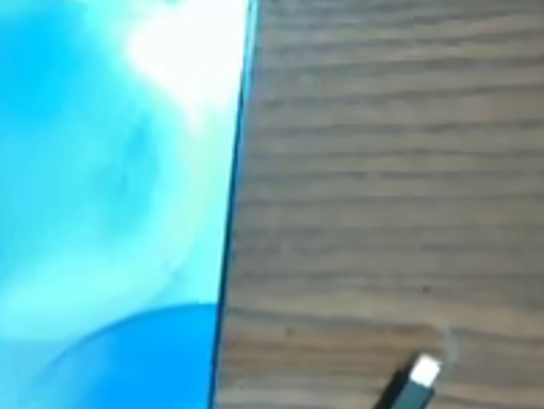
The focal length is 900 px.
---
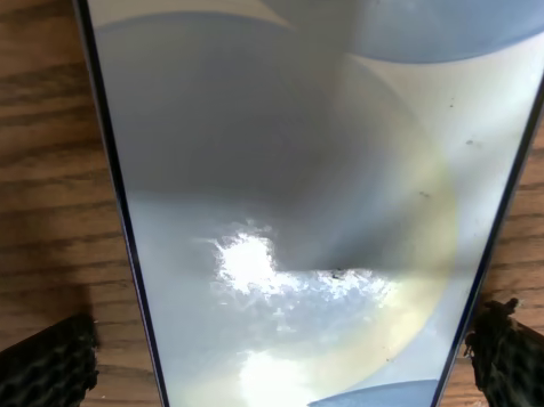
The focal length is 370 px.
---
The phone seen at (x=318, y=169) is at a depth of sixty-nine millimetres.
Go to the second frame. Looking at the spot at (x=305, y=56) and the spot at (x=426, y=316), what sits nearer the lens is the spot at (x=305, y=56).
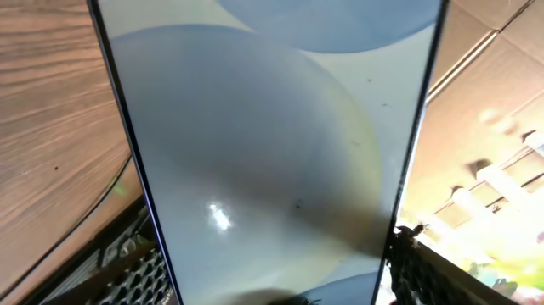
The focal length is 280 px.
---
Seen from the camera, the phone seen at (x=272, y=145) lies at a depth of seventy-six millimetres.
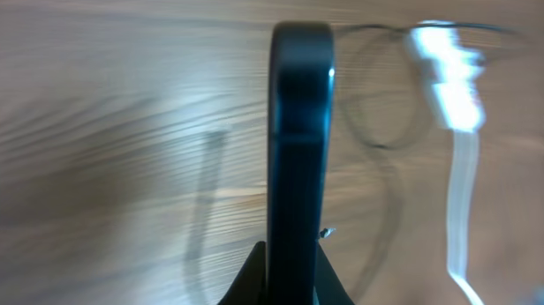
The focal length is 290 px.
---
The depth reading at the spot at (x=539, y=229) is seven hundred seventeen millimetres.
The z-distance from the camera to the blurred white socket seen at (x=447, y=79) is five hundred thirty-two millimetres.
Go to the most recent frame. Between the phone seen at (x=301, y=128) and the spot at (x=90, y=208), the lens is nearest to the phone seen at (x=301, y=128).
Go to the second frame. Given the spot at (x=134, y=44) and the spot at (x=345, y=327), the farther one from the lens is the spot at (x=345, y=327).
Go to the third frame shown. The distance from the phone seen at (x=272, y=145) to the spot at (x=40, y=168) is two hundred forty-five millimetres.
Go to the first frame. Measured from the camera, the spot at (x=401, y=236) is two hundred eighty-seven millimetres away.
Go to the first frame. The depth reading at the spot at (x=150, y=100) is two hundred fifty-four millimetres.
